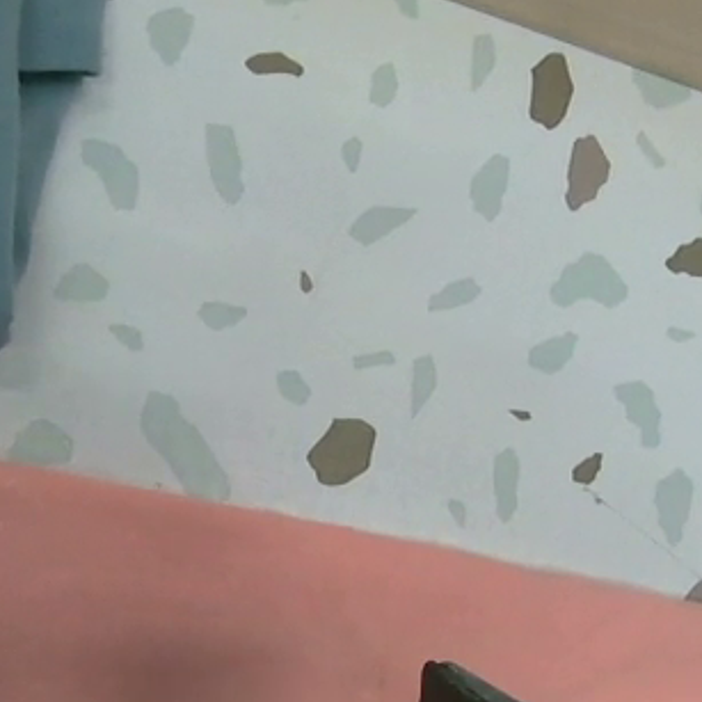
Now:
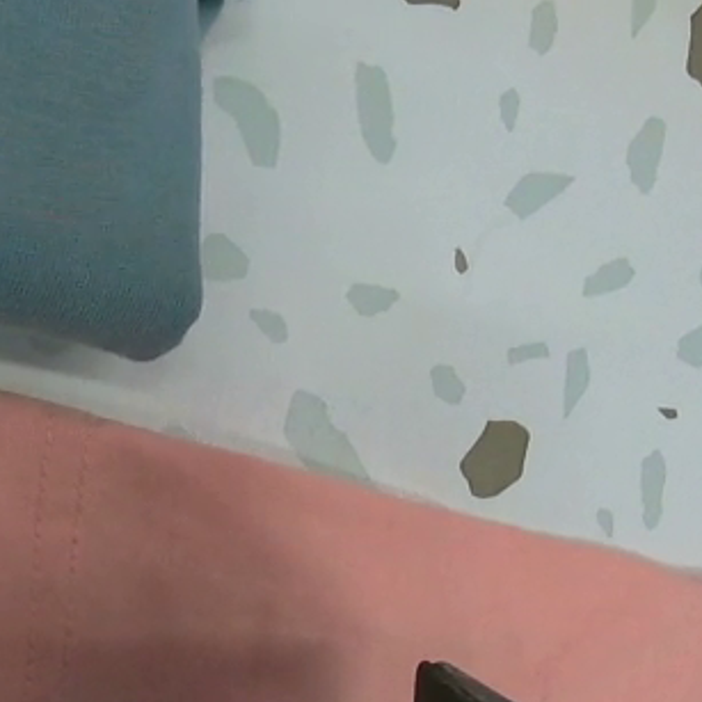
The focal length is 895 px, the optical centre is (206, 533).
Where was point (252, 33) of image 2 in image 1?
[113, 104]
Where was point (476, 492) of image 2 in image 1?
[324, 481]
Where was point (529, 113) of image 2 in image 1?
[371, 157]
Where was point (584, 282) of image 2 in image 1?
[429, 299]
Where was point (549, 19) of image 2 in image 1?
[389, 79]
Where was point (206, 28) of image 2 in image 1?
[66, 102]
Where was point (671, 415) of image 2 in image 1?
[523, 416]
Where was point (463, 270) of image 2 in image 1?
[308, 290]
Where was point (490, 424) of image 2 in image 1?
[336, 421]
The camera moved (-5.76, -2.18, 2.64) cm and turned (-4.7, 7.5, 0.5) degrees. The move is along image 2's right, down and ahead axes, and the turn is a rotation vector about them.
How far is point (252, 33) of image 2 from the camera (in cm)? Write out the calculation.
Match in image 1: (113, 104)
Lens distortion: small
Without the rotation = (113, 104) rotated by (4.7, -7.5, -0.5) degrees = (-19, 0)
Disparity in x = -19 - 252 = -271 px
Pixels from centre = -19 - 206 = -225 px
Depth = (focal length × move right - pixels from centre × move ahead) / disparity = (895 × (-5.76) - (-225) × 2.64) / (-271) = (-5155.2 - (-594)) / (-271) = -4561.2 / (-271) = 16.8 cm
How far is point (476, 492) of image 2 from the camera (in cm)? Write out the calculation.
Match in image 1: (324, 481)
Lens distortion: small
Without the rotation = (324, 481) rotated by (4.7, -7.5, -0.5) degrees = (206, 407)
Disparity in x = 206 - 476 = -270 px
Pixels from centre = 206 - 206 = 0 px
Depth = (focal length × move right - pixels from centre × move ahead) / disparity = (895 × (-5.76) - 0 × 2.64) / (-270) = (-5155.2 - 0) / (-270) = -5155.2 / (-270) = 19.1 cm
